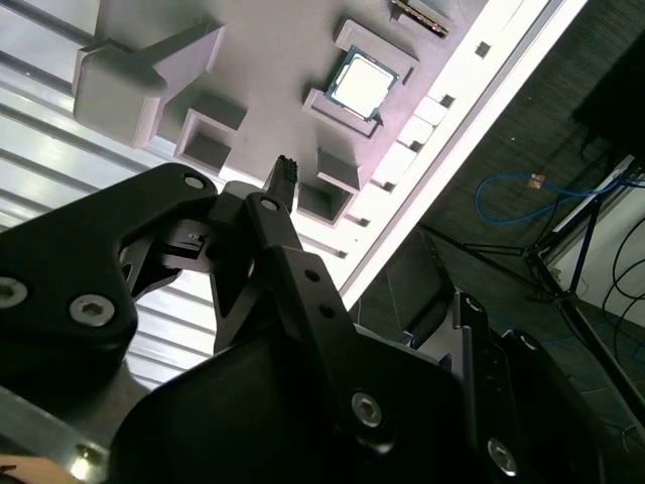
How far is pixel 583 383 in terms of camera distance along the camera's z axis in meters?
1.885

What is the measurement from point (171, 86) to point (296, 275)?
0.159 metres

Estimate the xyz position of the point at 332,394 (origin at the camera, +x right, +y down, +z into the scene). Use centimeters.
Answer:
(0.2, 2.6, 6.6)

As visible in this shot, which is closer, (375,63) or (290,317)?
(290,317)

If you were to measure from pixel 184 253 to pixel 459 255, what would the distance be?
1439 mm

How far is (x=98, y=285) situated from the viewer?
2.69 inches

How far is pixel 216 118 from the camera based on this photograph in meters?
0.261

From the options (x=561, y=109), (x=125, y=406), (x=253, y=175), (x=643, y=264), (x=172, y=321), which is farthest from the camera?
(x=643, y=264)

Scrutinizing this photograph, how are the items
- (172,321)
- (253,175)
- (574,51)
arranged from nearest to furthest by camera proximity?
(253,175) → (172,321) → (574,51)

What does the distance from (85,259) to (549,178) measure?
1434mm

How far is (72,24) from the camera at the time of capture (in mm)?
267

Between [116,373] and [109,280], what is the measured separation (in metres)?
0.016

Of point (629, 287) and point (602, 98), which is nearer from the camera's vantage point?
point (602, 98)

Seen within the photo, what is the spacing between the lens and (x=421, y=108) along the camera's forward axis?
29.6cm

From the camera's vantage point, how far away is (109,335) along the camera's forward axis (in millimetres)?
62

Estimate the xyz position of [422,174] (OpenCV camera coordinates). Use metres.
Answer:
(0.084, -0.053, 0.330)

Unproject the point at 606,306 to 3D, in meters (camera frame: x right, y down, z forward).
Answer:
(1.002, 0.237, 1.388)

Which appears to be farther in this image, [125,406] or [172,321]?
[172,321]

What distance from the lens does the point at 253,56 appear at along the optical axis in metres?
0.270

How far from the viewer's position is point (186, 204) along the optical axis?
0.100 m

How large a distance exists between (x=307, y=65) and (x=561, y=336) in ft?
6.013

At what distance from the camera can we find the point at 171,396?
0.061 meters
